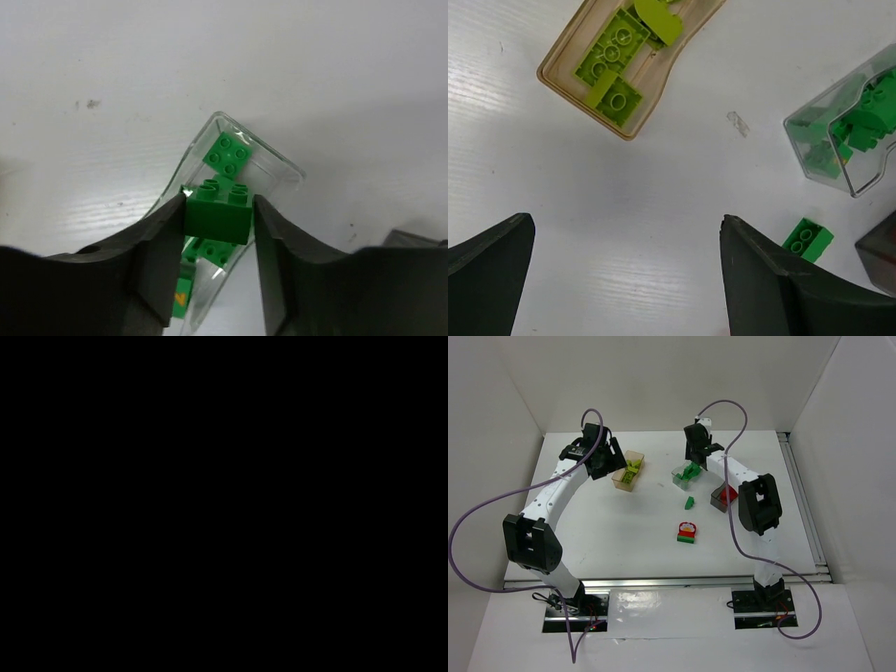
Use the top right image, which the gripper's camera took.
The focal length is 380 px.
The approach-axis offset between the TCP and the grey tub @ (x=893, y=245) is 5.0 inches.
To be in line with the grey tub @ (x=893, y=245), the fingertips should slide 11.4 inches right.
